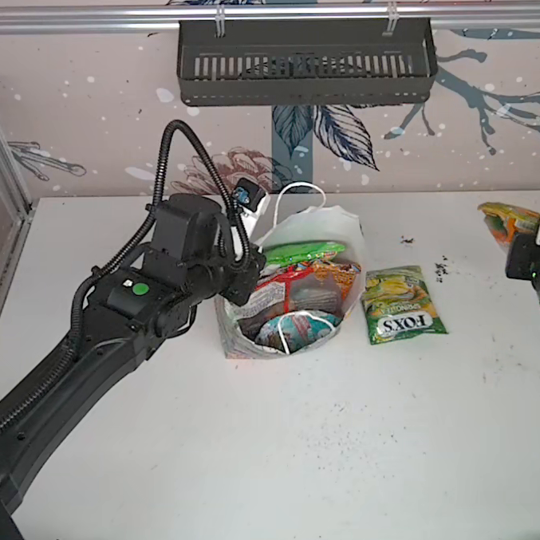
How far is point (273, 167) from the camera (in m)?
1.23
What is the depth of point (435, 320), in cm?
102.1
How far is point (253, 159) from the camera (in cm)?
121.2
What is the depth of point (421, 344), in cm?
100.5
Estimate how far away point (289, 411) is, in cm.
93.5
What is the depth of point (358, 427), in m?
0.91
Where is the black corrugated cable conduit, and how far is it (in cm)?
(149, 215), 60.0 cm
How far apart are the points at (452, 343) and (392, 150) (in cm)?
41.5
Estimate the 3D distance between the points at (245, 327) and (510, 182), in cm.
70.8
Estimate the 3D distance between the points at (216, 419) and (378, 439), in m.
0.26
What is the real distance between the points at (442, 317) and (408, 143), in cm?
36.8
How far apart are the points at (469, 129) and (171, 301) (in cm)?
82.2
